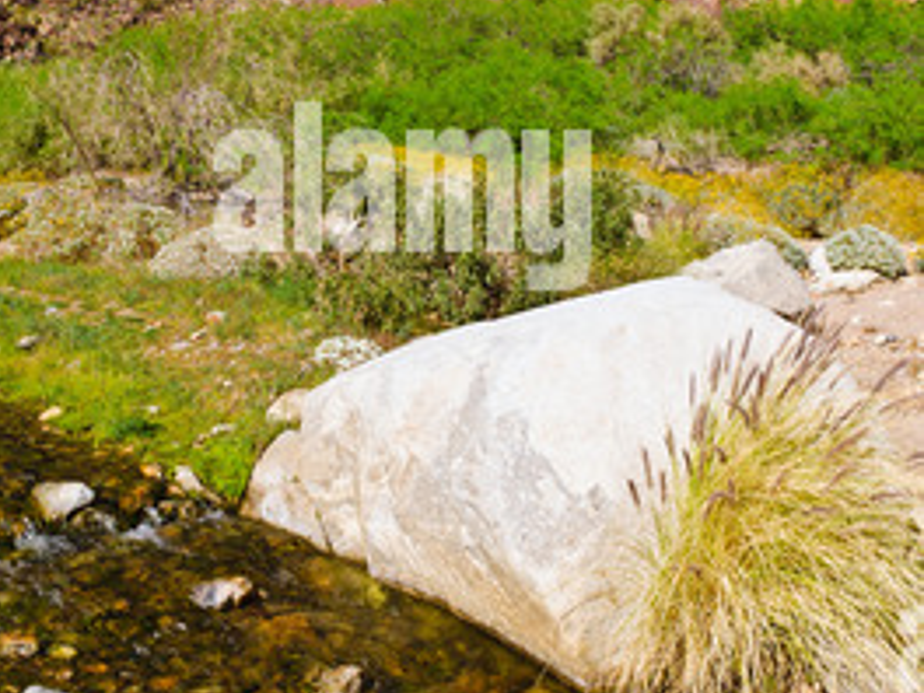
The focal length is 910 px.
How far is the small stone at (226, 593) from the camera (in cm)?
460.9
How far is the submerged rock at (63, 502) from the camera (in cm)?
548.0
